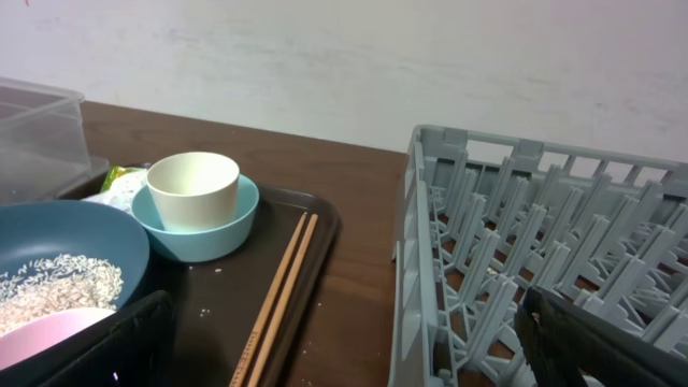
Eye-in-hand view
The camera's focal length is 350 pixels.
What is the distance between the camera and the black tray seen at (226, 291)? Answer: 12.0 inches
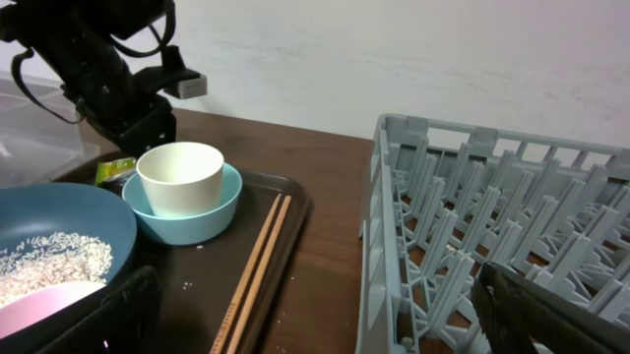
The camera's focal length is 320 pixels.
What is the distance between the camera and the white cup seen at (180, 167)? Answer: 13.1 inches
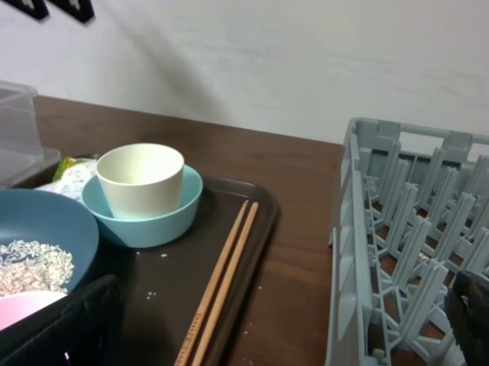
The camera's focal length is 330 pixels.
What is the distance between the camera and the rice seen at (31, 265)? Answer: 11.3 inches
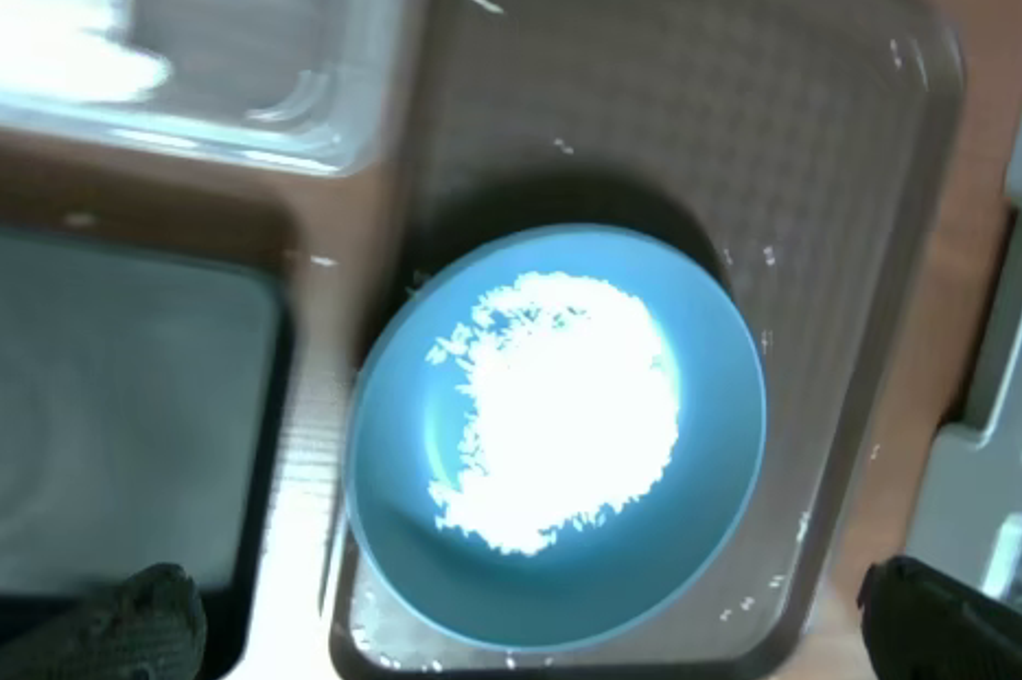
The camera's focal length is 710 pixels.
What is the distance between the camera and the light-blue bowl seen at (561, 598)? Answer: 14.7 inches
